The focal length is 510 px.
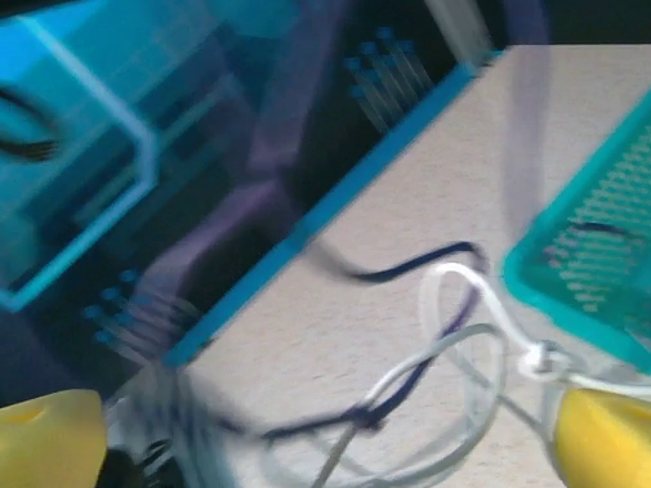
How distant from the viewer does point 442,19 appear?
2.647ft

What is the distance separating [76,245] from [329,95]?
0.424 metres

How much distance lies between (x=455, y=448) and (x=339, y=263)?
1.000ft

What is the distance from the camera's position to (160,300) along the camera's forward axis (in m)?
0.760

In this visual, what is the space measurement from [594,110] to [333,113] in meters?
0.366

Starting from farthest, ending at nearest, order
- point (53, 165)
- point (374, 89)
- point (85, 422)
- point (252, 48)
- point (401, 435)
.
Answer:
point (374, 89) > point (252, 48) > point (53, 165) > point (401, 435) > point (85, 422)

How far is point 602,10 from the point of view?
0.625 m

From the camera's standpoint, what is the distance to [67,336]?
71.6 centimetres

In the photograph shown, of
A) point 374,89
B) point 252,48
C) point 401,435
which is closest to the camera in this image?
point 401,435

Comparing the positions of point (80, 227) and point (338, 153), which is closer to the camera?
point (80, 227)

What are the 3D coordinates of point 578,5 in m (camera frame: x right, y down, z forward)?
(0.329, -0.311, 0.644)

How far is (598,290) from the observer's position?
16.18 inches

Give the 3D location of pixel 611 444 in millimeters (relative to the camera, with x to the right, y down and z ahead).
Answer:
(44, 31, 78)

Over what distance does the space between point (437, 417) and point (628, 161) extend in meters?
0.266

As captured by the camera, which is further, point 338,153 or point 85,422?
point 338,153

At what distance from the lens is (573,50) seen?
688 millimetres

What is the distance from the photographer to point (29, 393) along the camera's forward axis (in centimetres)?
71.8

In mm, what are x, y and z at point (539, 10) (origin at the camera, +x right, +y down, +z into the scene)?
(303, -331, 701)

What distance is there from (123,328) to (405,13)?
650 millimetres

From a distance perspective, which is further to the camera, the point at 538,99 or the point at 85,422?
the point at 538,99

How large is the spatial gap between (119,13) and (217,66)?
136 mm

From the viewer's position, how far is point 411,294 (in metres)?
0.562

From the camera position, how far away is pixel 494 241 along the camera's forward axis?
0.543 m
